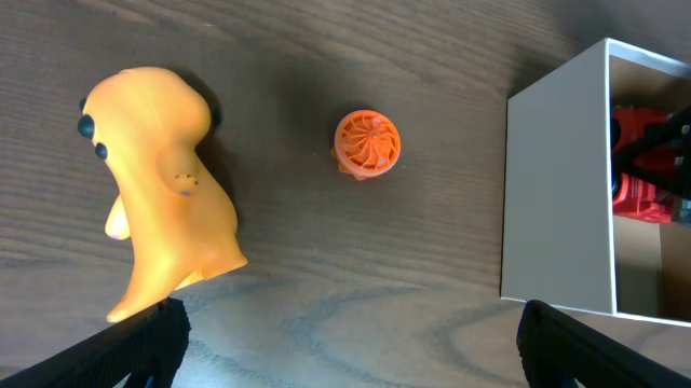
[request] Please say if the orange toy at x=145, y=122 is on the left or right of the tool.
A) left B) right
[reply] A
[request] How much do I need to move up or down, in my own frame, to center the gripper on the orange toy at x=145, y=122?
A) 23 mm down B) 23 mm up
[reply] B
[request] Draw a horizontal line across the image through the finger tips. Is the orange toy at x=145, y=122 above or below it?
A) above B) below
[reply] A
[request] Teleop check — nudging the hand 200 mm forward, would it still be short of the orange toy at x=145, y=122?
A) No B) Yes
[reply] A
